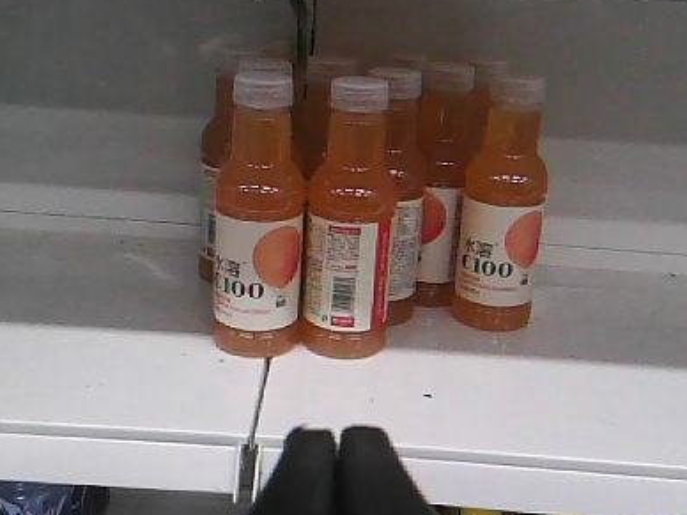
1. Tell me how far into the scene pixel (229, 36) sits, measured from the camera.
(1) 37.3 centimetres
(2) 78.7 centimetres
(2)
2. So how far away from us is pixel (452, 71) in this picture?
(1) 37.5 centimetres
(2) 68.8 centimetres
(2)
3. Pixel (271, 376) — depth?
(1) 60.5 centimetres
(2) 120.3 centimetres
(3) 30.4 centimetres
(1)
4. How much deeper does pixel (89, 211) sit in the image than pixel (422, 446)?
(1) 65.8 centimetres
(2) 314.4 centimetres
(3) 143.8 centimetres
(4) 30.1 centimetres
(4)
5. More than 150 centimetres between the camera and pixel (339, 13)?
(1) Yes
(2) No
(2)
